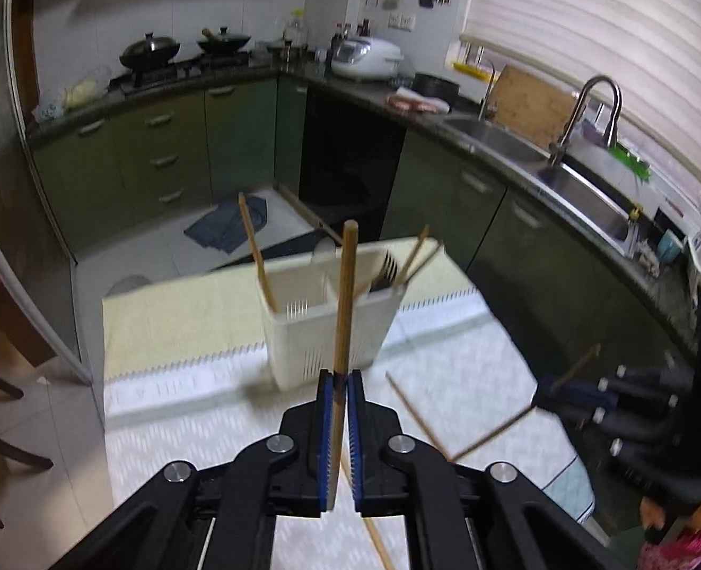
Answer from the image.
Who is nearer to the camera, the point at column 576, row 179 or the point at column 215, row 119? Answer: the point at column 576, row 179
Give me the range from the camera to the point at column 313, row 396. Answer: 386mm
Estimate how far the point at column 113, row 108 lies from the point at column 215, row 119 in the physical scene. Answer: 533mm
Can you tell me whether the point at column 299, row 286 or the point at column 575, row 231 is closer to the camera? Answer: the point at column 299, row 286
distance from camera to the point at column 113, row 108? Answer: 986mm
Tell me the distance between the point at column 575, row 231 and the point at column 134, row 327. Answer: 967mm
